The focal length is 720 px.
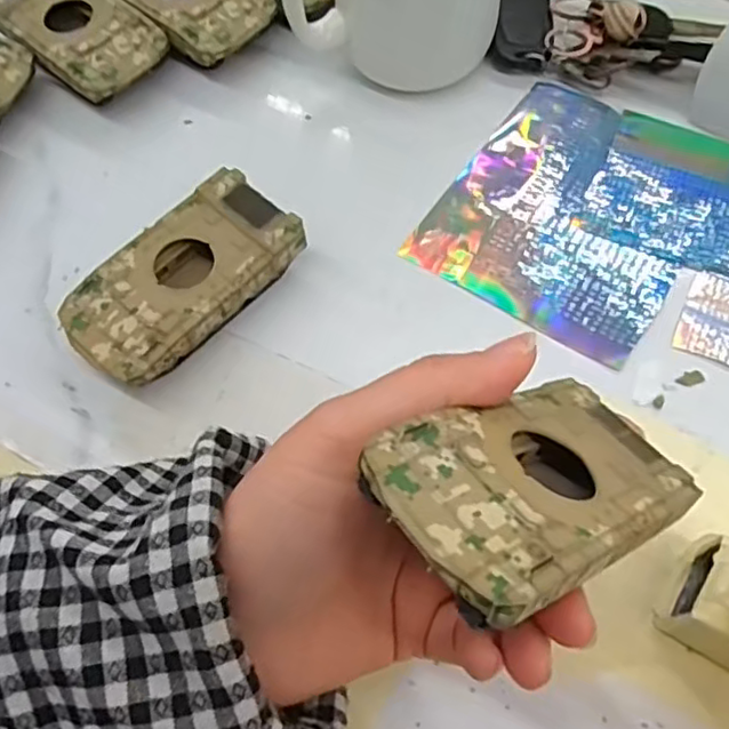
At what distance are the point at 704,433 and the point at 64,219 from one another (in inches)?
11.42

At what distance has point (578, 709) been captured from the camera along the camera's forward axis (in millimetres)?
235

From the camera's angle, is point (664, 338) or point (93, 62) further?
point (93, 62)

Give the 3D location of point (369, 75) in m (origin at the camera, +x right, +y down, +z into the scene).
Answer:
(0.003, -0.141, 0.354)

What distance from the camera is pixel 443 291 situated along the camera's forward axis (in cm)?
30.7

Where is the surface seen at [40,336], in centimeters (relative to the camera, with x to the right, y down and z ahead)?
(-13.7, -1.2, 30.4)

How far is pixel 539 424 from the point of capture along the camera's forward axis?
0.643ft

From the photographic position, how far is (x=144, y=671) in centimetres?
17.0

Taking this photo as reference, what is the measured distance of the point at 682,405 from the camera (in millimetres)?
281

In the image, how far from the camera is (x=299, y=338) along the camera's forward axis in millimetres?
301

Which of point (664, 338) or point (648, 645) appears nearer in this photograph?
point (648, 645)

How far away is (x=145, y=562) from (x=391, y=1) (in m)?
0.27

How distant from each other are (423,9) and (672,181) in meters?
0.14

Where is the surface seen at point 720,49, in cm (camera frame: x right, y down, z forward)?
(15.6, -13.8, 31.6)

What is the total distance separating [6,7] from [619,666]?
401 millimetres

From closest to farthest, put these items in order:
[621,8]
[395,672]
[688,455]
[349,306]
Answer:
[395,672]
[688,455]
[349,306]
[621,8]

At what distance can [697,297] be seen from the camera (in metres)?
0.30

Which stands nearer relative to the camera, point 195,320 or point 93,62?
point 195,320

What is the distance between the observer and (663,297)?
11.87 inches

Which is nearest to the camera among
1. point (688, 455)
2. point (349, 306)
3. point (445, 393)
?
point (445, 393)

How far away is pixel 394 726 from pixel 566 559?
0.382 ft

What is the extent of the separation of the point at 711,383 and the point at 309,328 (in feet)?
0.53

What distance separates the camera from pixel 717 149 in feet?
1.10
